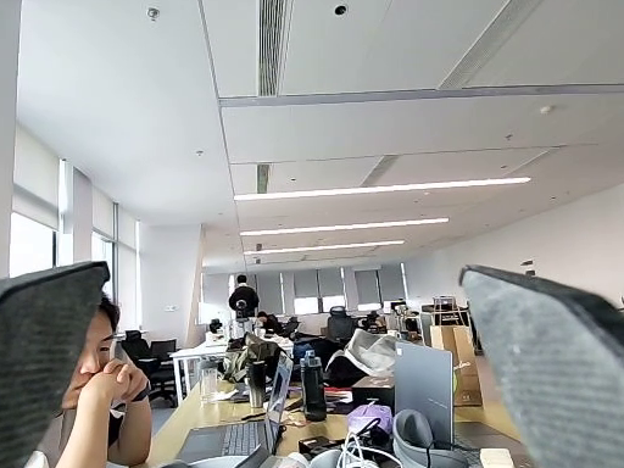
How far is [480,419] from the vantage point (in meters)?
1.029

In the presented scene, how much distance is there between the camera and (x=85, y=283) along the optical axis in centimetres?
7.5

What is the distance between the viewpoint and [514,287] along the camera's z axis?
2.71 inches

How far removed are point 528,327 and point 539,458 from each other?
2.2 centimetres

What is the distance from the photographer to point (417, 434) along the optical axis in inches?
31.34

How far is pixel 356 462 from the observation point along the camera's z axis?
56.2 centimetres

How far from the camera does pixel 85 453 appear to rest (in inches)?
22.81

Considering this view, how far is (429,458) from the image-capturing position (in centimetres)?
67.5

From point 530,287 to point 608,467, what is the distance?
0.091 feet

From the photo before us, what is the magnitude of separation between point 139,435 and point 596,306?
105.6cm

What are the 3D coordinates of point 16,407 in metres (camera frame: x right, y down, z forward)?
(-0.048, 0.028, 0.055)

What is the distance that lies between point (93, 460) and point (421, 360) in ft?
2.395

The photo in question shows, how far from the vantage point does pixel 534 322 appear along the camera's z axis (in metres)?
0.064

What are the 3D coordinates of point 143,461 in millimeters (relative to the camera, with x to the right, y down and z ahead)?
(-427, 576, 865)

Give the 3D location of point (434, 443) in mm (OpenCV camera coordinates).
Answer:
(257, 440, 764)

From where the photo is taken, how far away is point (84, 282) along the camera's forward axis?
0.075 m

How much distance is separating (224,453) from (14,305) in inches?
39.24
